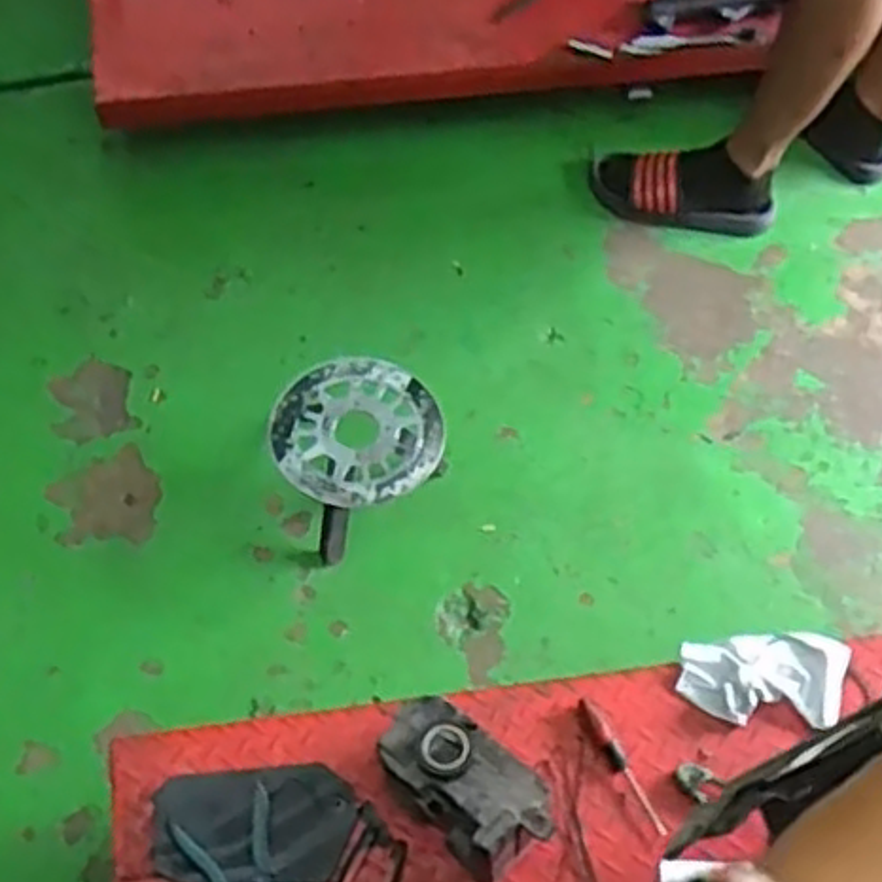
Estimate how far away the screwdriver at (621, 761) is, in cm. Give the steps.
Edges: (580, 700), (665, 837)
Real size across the view ≈ 17.1 cm
Apparent size = √((665 − 580)² + (837 − 700)²) = 161 px
Focal length ≈ 1150 px
Depth = focal length × real size / apparent size = 1150 × 17.1 / 161 = 122.1 cm
